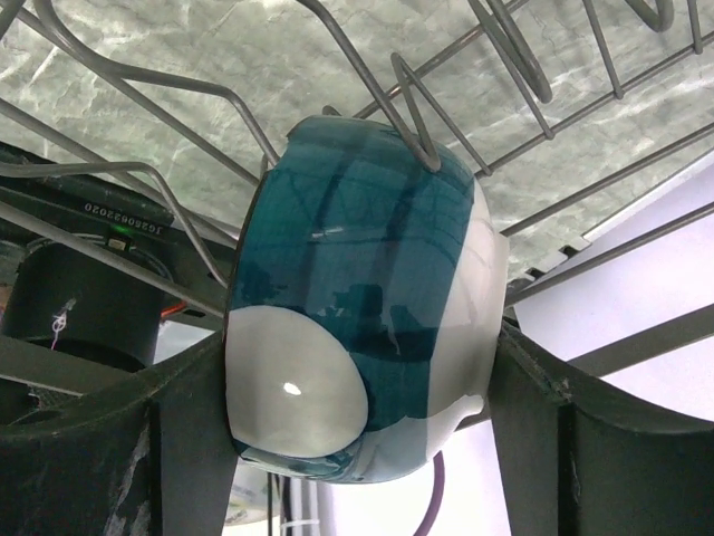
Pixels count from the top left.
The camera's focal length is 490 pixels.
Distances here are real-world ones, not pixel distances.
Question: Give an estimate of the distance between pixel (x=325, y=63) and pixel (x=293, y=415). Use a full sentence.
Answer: The vector from pixel (x=325, y=63) to pixel (x=293, y=415) has a length of 13.4 cm.

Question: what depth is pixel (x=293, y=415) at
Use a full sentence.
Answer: The estimated depth of pixel (x=293, y=415) from the camera is 10.9 cm.

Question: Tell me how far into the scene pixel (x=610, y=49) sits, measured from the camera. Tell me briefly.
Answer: Pixel (x=610, y=49) appears at a camera distance of 19.0 cm.

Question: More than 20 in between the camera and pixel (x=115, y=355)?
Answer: no

